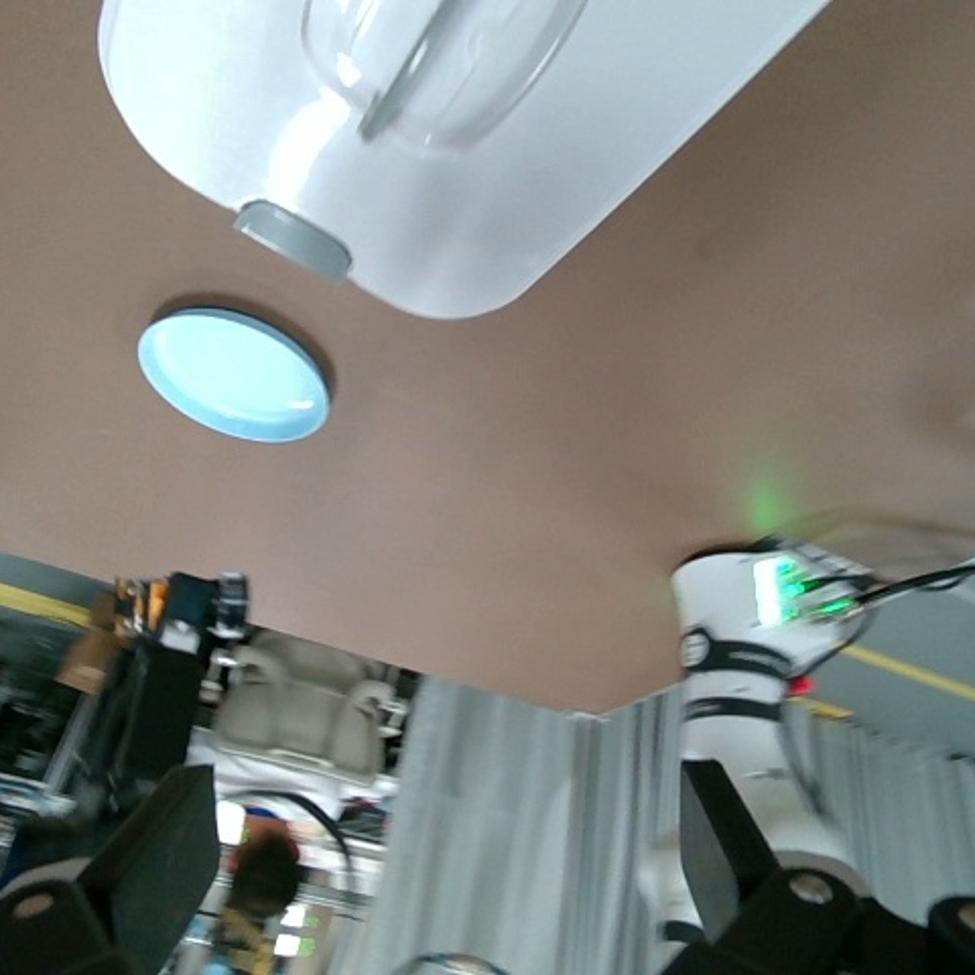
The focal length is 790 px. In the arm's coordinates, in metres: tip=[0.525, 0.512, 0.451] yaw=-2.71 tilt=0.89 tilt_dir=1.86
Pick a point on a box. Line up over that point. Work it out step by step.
Box: pixel (437, 122)
Spot straight below the gripper: (588, 41)
Gap right in the picture ≈ -0.067 m
Gap up in the picture ≈ -0.042 m
Picture right, in the arm's axes = (cos(yaw), sin(yaw)) = (cos(-2.71), sin(-2.71)) = (-0.908, -0.418)
Picture up, in the arm's axes = (-sin(yaw), cos(yaw)) = (0.418, -0.908)
Move = gap right · picture right + gap up · picture up = -0.067 · (-0.908, -0.418) + (-0.042) · (0.418, -0.908) = (0.043, 0.066) m
Target = tip + move = (0.525, 0.512) + (0.043, 0.066) = (0.568, 0.578) m
Length of the move = √(0.043² + 0.066²) = 0.079 m
Lined up already (within 0.02 m)? 0.079 ≥ 0.02, so no
